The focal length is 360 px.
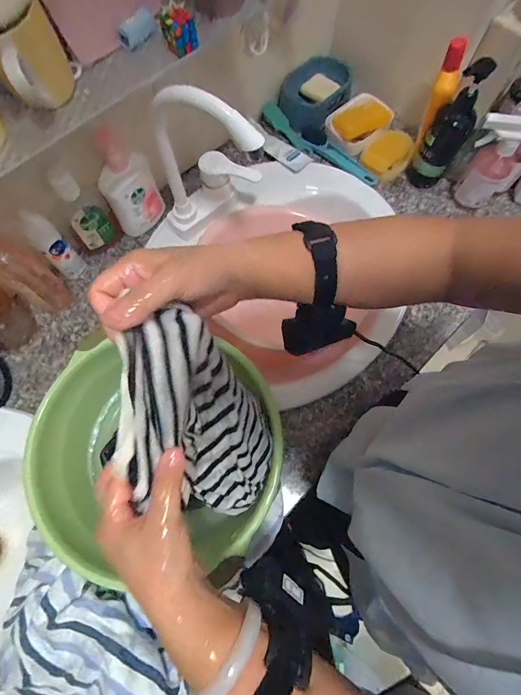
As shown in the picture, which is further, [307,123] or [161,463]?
[307,123]

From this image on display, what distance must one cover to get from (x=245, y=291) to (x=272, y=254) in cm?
3.8

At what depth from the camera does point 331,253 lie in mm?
296

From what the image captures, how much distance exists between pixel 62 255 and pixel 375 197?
0.589 m

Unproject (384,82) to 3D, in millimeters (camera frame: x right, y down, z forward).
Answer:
(369, -785, 1055)

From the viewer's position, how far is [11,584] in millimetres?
643

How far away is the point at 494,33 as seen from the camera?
0.561 m

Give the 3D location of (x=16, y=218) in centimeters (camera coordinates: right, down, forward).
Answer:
(-35.4, -18.7, 51.5)

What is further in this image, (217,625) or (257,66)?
(257,66)

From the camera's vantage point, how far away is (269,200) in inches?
27.97

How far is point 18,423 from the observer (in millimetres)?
563

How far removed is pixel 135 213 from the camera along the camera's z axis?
0.627m

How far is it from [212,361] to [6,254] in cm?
40.1

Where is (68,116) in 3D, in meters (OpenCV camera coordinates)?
(-0.222, -0.268, 0.412)

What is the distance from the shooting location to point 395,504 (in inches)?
11.59

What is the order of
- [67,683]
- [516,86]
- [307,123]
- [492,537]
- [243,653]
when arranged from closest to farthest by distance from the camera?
[492,537] < [243,653] < [67,683] < [516,86] < [307,123]

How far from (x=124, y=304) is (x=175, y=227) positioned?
0.470 metres

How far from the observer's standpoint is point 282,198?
0.712 m

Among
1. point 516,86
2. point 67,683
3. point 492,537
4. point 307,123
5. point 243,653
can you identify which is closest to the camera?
point 492,537

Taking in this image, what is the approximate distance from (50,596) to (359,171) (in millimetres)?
841

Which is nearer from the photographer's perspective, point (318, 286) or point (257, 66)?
point (318, 286)

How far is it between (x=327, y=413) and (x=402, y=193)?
48.0cm

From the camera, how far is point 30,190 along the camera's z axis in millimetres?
521
